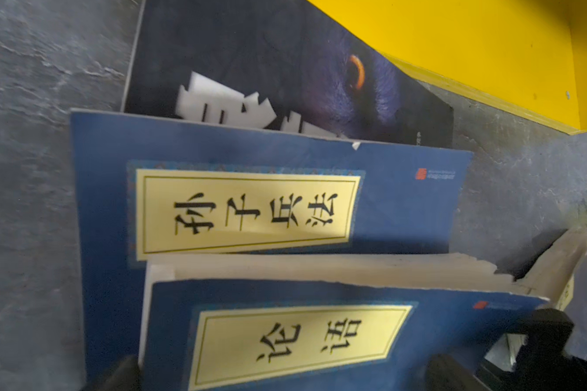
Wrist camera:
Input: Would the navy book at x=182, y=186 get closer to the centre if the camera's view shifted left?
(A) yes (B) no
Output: A
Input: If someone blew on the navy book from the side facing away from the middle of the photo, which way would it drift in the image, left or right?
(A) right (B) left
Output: A
